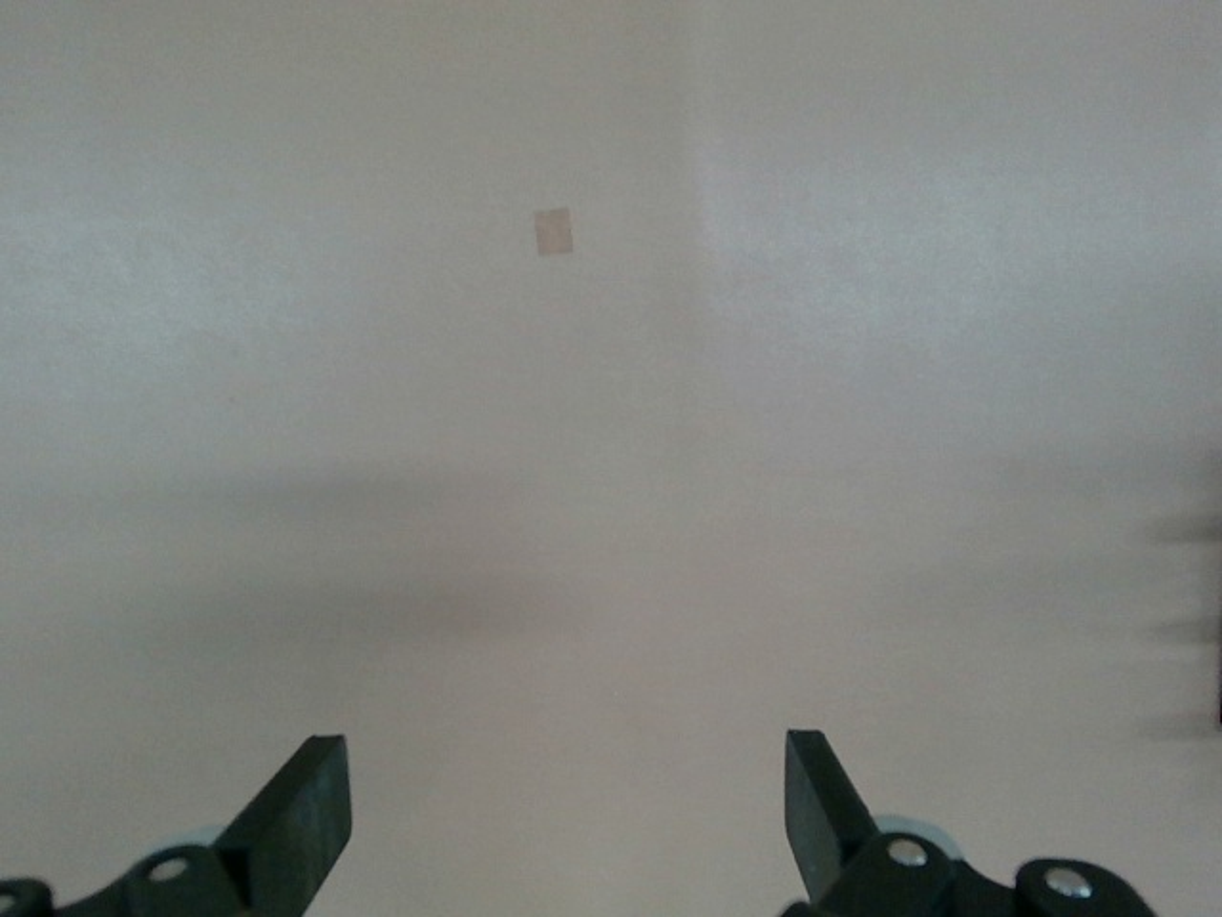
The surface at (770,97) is 0.0 cm above the table.
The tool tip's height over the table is 36.8 cm.
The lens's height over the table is 52.2 cm.
